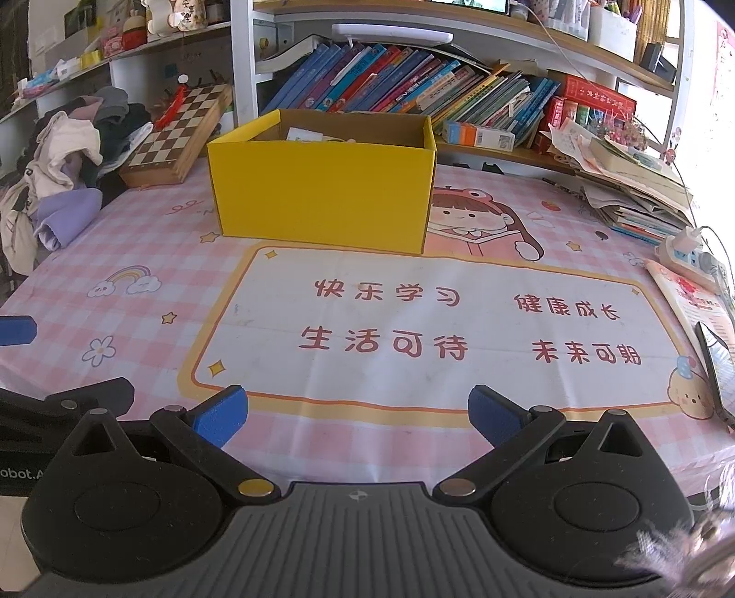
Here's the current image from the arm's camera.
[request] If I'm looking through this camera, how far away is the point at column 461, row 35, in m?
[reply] 0.60
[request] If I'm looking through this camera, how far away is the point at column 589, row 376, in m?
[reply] 0.24
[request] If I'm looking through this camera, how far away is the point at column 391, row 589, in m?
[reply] 0.04
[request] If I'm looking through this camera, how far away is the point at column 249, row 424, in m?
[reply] 0.21
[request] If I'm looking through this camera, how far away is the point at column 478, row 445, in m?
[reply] 0.20
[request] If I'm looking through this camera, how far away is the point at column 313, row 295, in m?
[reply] 0.31
